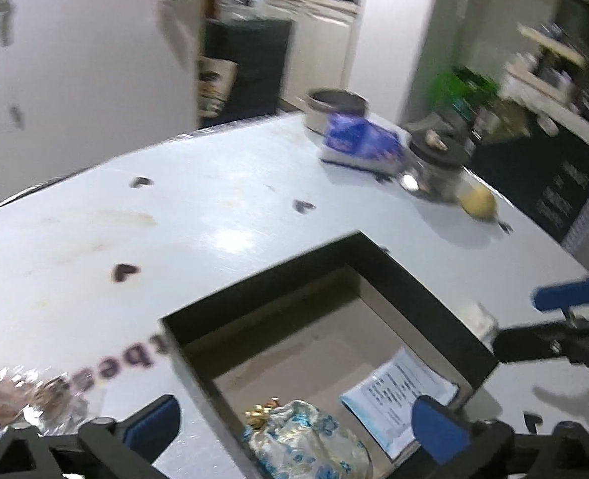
Relative to the camera, is point x=569, y=342 nearer than the black box @ x=422, y=293?
Options: Yes | No
-> Yes
does point x=157, y=219 sit further than 30 cm away from the lens
Options: Yes | No
-> Yes
Depth check: is point x=294, y=389 in front of point x=337, y=475 from the camera's point of view?
Options: Yes | No
-> No
Looking at this photo, what's the depth of point x=10, y=376?
Options: 24.7 cm | 16.1 cm | 58.4 cm | 38.0 cm
-> 24.7 cm
